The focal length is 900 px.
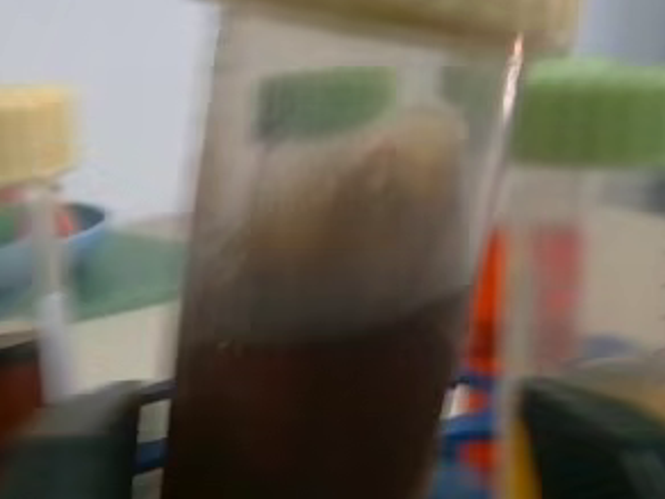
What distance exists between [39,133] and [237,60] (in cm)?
5.0

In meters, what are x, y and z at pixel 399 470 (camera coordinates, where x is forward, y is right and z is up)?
(0.092, 0.007, -0.023)

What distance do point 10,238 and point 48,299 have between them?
0.52 inches

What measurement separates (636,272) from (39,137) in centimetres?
8.3

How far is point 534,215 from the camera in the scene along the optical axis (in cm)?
12.5

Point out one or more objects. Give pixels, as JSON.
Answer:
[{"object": "dark brown tube", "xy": [308, 436]}]

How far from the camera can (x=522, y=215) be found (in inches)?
4.98

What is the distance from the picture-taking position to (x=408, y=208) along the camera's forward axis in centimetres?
8.6

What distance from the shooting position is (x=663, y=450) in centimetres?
7.9

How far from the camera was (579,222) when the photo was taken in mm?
123

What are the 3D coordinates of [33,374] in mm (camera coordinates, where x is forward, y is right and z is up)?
(132, -45, -19)

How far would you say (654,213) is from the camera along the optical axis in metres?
0.122

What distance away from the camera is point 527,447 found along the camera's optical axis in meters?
0.099

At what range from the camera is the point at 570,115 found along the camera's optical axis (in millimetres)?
118
